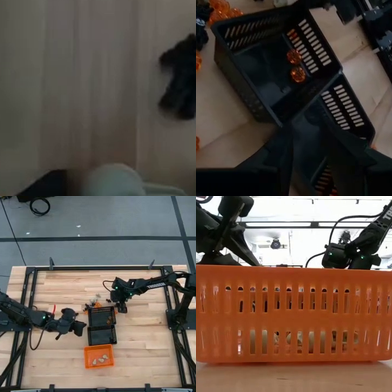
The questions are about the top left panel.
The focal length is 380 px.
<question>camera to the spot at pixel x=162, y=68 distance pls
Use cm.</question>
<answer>It's roughly 11.0cm from the lens.</answer>
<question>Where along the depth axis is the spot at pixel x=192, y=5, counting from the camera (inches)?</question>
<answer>4.4in, roughly.</answer>
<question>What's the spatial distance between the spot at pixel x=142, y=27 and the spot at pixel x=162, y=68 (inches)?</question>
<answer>Estimated: 0.5in.</answer>
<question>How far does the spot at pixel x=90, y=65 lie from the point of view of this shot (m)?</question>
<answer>0.111m from the camera.</answer>
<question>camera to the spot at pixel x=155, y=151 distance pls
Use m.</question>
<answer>The spot at pixel x=155, y=151 sits about 0.108m away.</answer>
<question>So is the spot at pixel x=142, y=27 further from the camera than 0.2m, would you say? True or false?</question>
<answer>false</answer>
